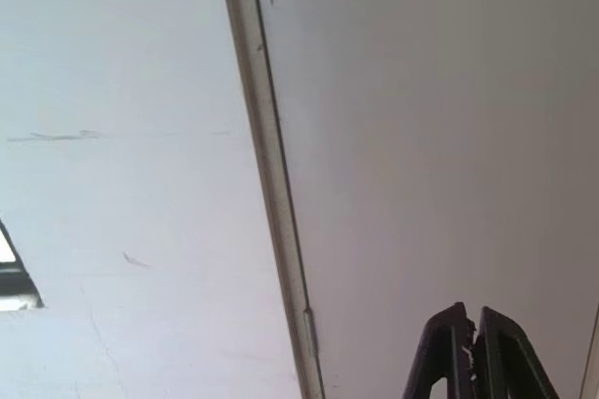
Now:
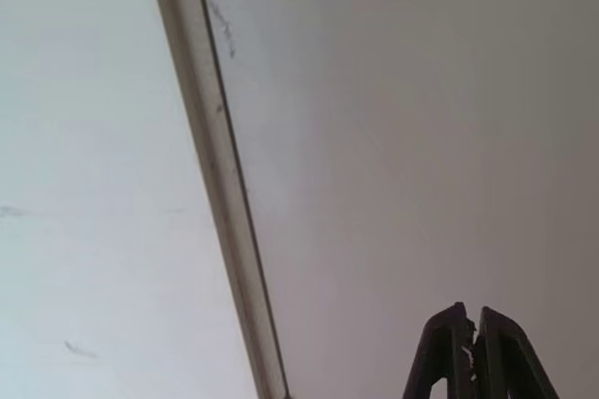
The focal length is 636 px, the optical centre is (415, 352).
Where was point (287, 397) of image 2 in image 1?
[307, 308]
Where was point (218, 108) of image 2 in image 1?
[259, 47]
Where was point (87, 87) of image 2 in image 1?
[157, 27]
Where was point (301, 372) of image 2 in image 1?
[320, 284]
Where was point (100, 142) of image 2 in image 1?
[164, 74]
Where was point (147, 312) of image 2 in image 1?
[194, 225]
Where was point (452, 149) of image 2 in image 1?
[447, 82]
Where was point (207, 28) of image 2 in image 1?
out of view
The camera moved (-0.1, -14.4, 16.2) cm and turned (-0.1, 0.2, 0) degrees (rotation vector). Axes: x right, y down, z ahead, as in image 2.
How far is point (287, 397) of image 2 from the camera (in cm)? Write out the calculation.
In image 1: (307, 308)
Lens distortion: small
With the camera's turn undone = (307, 308) rotated by (0.1, -0.2, 0) degrees = (305, 307)
Shift in y = 307 - 397 = -90 px
Pixels from centre = 307 - 352 = -45 px
Depth = (focal length * move down - pixels from centre * move ahead) / shift = (636 * (-14.4) - (-45) * 16.2) / (-90) = (-9158.4 - (-729)) / (-90) = -8429.4 / (-90) = 93.7 cm
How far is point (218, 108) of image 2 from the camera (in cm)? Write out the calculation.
In image 1: (259, 47)
Lens distortion: small
With the camera's turn undone = (259, 47) rotated by (0.1, -0.2, 0) degrees = (257, 45)
Shift in y = 45 - 108 = -63 px
Pixels from centre = 45 - 352 = -307 px
Depth = (focal length * move down - pixels from centre * move ahead) / shift = (636 * (-14.4) - (-307) * 16.2) / (-63) = (-9158.4 - (-4973.4)) / (-63) = -4185 / (-63) = 66.4 cm
